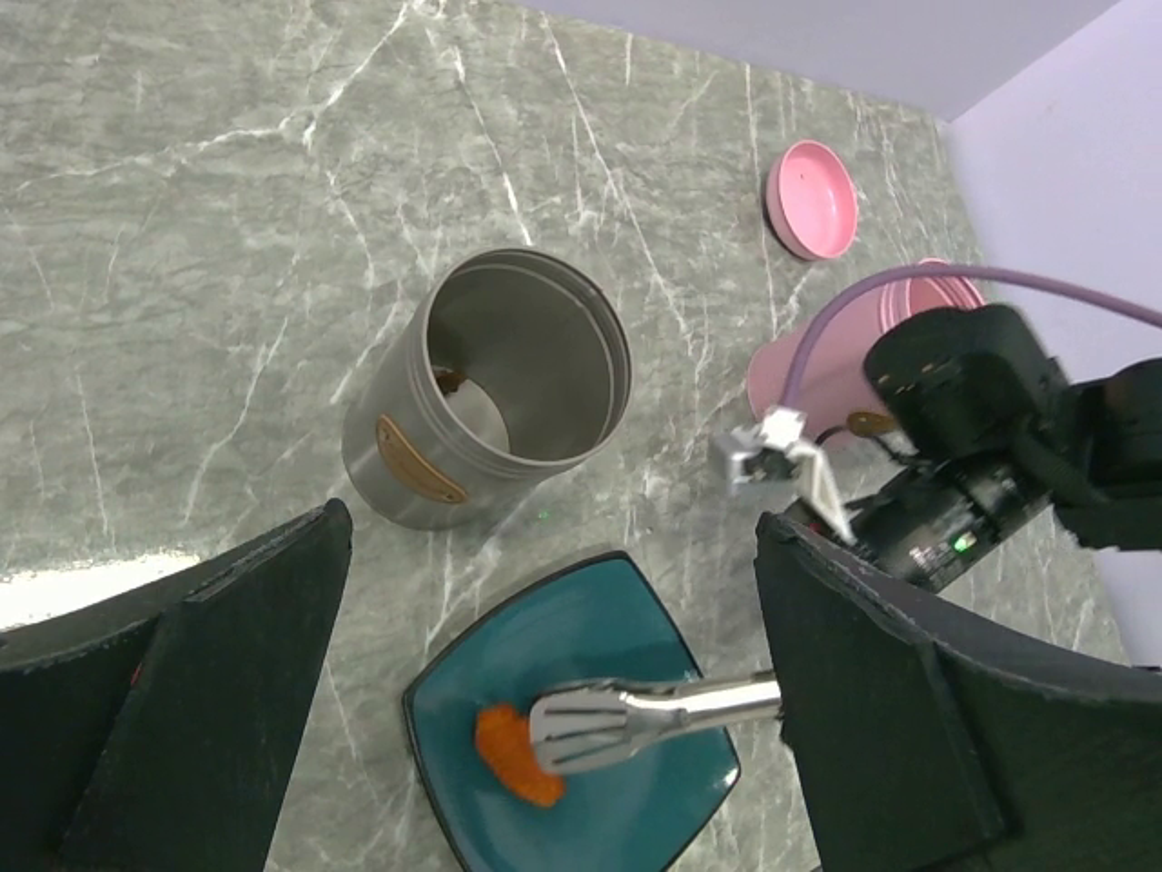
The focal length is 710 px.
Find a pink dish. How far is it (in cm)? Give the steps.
Location: (812, 209)
Endpoints: (786, 152), (837, 254)
Size in pixels = sqrt((837 - 786)**2 + (254 - 152)**2) = 114 px
Real size ~ 10.9 cm
Depth = focal length * real size / size in pixels = 710 * 10.9 / 114 = 67.9 cm
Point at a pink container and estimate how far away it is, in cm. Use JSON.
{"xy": [837, 389], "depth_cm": 52.1}
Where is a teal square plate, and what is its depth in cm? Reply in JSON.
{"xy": [590, 622], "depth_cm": 44.3}
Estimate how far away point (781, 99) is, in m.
0.742
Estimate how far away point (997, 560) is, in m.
0.701
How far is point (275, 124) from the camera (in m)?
0.453
